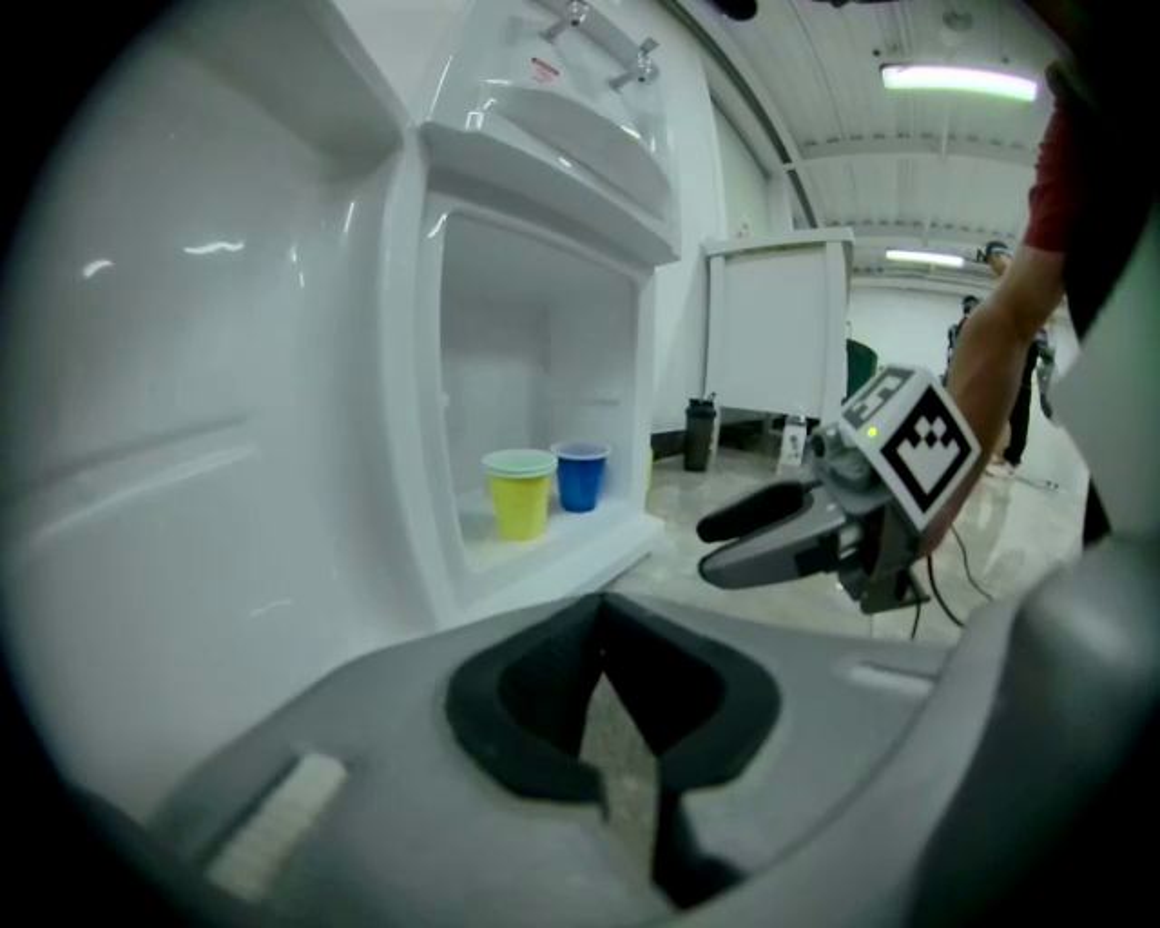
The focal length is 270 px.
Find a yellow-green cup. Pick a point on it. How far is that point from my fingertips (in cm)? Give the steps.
Where the fingertips would meet: pixel (610, 584), depth ≈ 11.0 cm
Yellow-green cup: pixel (521, 493), depth ≈ 25.5 cm
Ahead = object depth − fingertip depth = 25.5 − 11.0 = 14.5 cm
Right of the fingertips ≈ -7.6 cm
Down from the fingertips ≈ -2.0 cm
Distance = √(ahead² + right² + down²) = √(14.5² + (-7.6)² + (-2.0)²) = 16.5 cm
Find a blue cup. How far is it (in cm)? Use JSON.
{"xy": [580, 473], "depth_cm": 32.0}
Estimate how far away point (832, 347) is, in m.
0.70
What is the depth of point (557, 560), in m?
0.30
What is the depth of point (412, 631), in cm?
15.1
